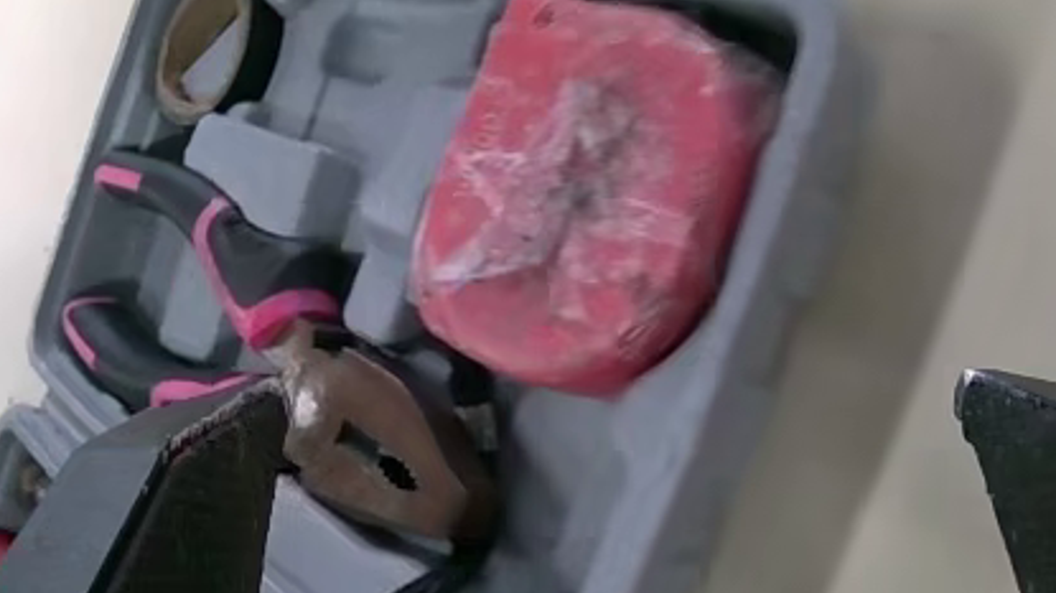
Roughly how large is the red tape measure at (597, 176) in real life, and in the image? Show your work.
Physical size ≈ 5.3 cm
Endpoints: (517, 381), (663, 11)
Apparent size = √((663 - 517)² + (381 - 11)²) = 398 px
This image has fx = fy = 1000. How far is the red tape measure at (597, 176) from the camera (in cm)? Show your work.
Depth = focal length · physical size / apparent size = 1000 · 5.3 / 398 = 13.3 cm
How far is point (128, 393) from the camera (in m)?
0.224
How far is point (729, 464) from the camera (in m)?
0.130
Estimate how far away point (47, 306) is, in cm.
25.6
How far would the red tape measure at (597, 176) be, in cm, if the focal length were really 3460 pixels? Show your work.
Depth = focal length · physical size / apparent size = 3460 · 5.3 / 398 = 46.1 cm
